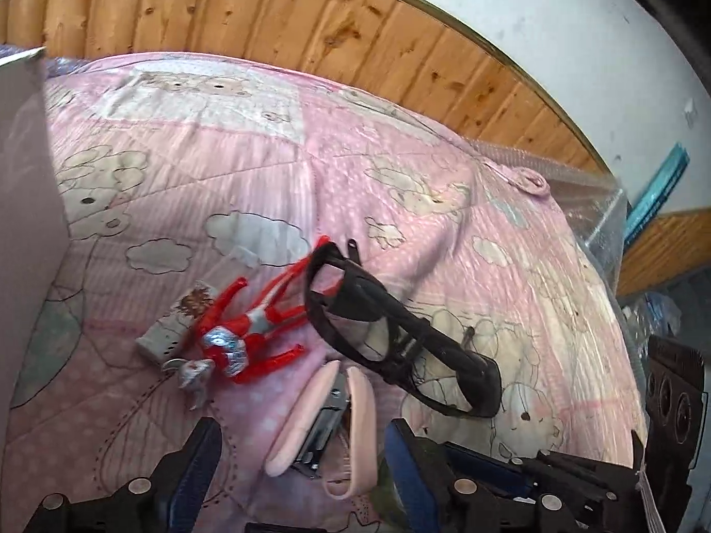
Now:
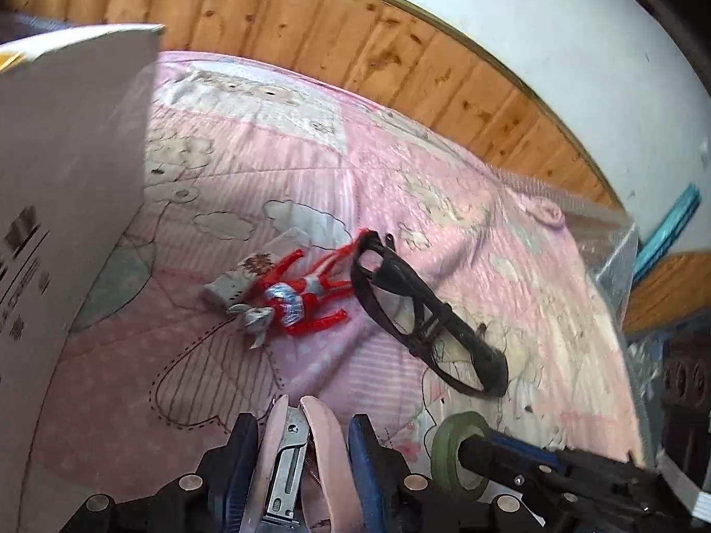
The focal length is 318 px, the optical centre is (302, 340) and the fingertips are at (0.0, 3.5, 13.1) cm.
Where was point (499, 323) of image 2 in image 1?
[488, 321]
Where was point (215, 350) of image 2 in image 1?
[155, 415]
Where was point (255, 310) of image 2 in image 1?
[191, 365]
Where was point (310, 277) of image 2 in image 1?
[254, 312]
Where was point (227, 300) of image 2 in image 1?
[161, 355]
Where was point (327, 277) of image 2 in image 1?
[277, 307]
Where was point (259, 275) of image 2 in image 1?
[196, 318]
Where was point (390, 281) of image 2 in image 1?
[353, 302]
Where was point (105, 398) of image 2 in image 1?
[52, 480]
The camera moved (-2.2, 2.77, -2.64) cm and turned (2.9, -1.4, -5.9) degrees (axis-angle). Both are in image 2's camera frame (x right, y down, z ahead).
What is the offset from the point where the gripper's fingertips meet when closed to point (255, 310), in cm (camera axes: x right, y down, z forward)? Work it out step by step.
Match in image 1: (191, 365)
Lens distortion: small
Without the rotation = (191, 365) rotated by (-2.9, 1.4, 5.9) degrees = (196, 370)
Parallax in y = 370 - 310 = 60 px
Pixels from centre = 370 - 340 = 30 px
Depth = (focal length · move down - pixels from centre · move ahead) / parallax = (318 · 2.77 - 30 · (-2.64)) / 60 = (880.86 - (-79.2)) / 60 = 960.06 / 60 = 16.0 cm
Right of the camera = (x - centre x) · depth / focal length = (255 - 302) · 16.0 / 318 = -2.4 cm
Down from the camera = (y - centre y) · depth / focal length = (310 - 340) · 16.0 / 318 = -1.5 cm
Offset = (right, down, depth) - fingertips = (-2.4, -1.5, 16.0) - (0.0, 3.5, 13.1) = (-2.4, -5.0, 2.9) cm
Would closing now pinch that exact spot? no
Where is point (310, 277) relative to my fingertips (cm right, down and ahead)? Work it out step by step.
Match in image 1: (254, 312)
Lens distortion: small
Without the rotation = (254, 312) rotated by (-2.9, 1.4, 5.9) degrees = (264, 324)
Parallax in y = 324 - 277 = 47 px
Pixels from centre = 324 - 340 = -16 px
Depth = (focal length · move down - pixels from centre · move ahead) / parallax = (318 · 2.77 - (-16) · (-2.64)) / 47 = (880.86 - 42.24) / 47 = 838.62 / 47 = 17.8 cm
Right of the camera = (x - centre x) · depth / focal length = (310 - 302) · 17.8 / 318 = 0.4 cm
Down from the camera = (y - centre y) · depth / focal length = (277 - 340) · 17.8 / 318 = -3.5 cm
Offset = (right, down, depth) - fingertips = (0.4, -3.5, 17.8) - (0.0, 3.5, 13.1) = (0.4, -7.0, 4.7) cm
Would closing now pinch that exact spot? no
